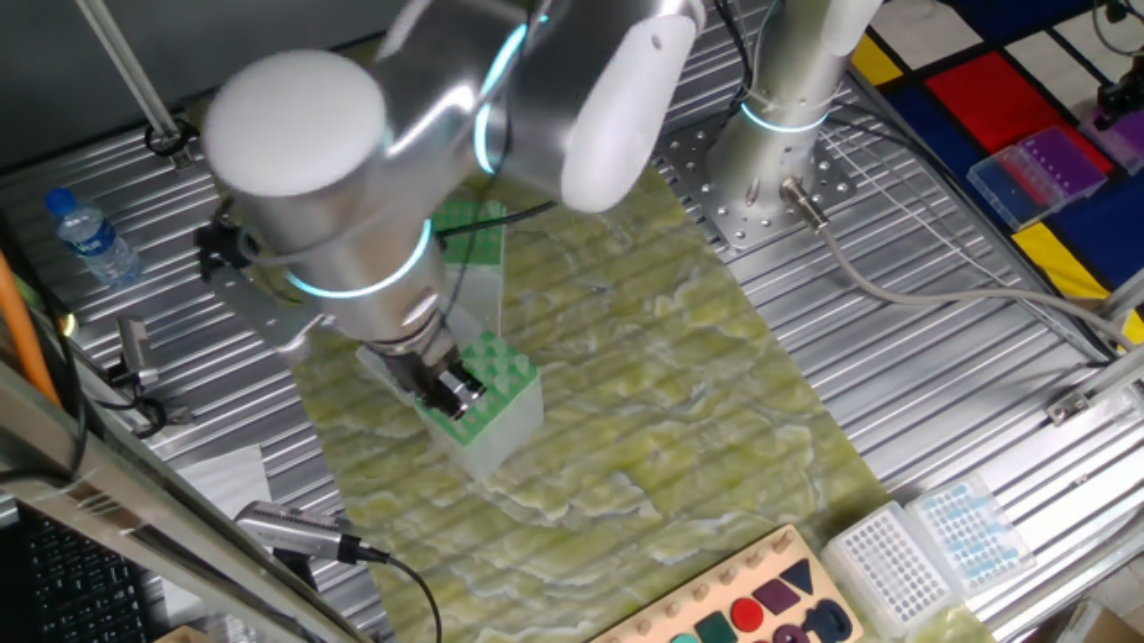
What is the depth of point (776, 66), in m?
1.000
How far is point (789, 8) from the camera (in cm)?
93.4
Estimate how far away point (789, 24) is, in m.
0.952
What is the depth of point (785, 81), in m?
1.008
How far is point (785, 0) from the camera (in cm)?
92.9
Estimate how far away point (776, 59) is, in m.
0.994
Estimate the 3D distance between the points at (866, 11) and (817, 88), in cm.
11.7
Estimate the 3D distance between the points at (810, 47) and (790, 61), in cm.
3.3
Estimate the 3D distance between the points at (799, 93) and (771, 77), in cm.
4.1
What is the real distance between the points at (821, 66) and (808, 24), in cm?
6.7
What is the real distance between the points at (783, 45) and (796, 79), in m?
0.046
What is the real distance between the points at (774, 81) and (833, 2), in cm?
14.5
